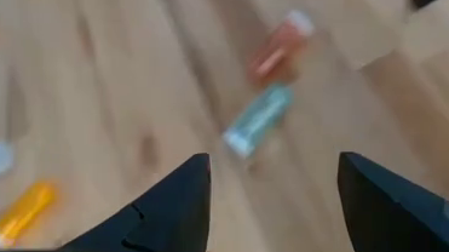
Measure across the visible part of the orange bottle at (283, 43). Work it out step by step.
Physical size ≈ 7.5 cm
Endpoints: (252, 79), (307, 16)
Size in the image = sqrt((307 - 252)^2 + (79 - 16)^2) = 84 px
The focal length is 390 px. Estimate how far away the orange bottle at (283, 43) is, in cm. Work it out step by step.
Depth = focal length * physical size / size in the image = 390 * 7.5 / 84 = 34.8 cm
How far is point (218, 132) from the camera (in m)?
0.344
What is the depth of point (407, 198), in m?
0.076
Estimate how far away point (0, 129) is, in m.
0.420
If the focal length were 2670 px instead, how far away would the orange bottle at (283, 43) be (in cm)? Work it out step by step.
Depth = focal length * physical size / size in the image = 2670 * 7.5 / 84 = 238.4 cm
